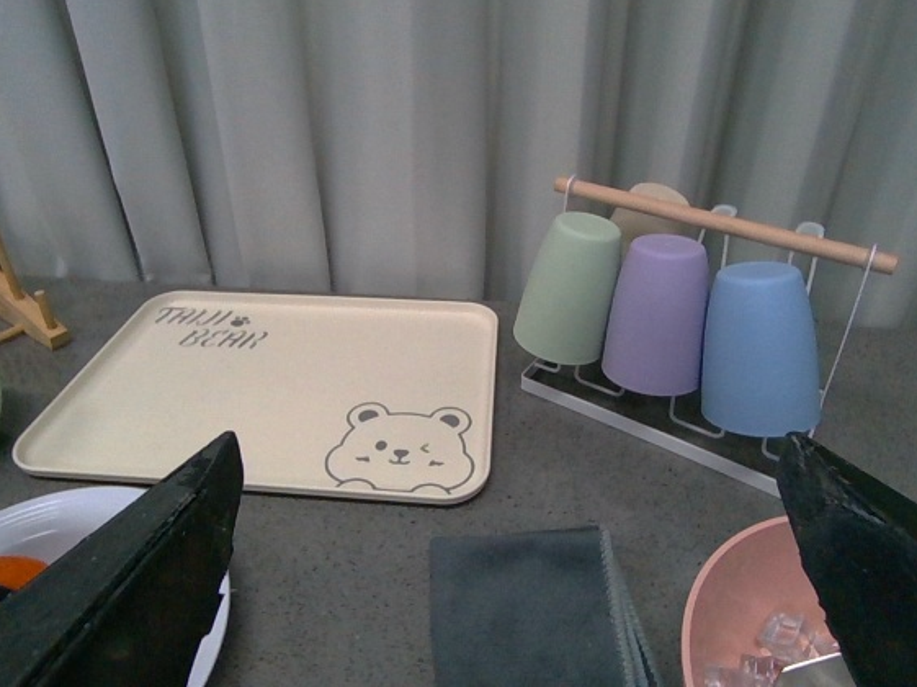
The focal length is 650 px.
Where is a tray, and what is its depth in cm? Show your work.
Position in the image: (350, 396)
Edges: (72, 380), (493, 405)
Apparent span = √((493 - 72)² + (405 - 380)²) = 422 px
True span ≈ 38.3 cm
Depth = focal length × true span / apparent span = 650 × 38.3 / 422 = 59.0 cm
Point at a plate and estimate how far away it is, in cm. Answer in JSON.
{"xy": [41, 527], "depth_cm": 42.5}
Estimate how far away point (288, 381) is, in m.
0.598
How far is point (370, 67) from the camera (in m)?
0.608
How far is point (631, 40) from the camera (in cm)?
62.3
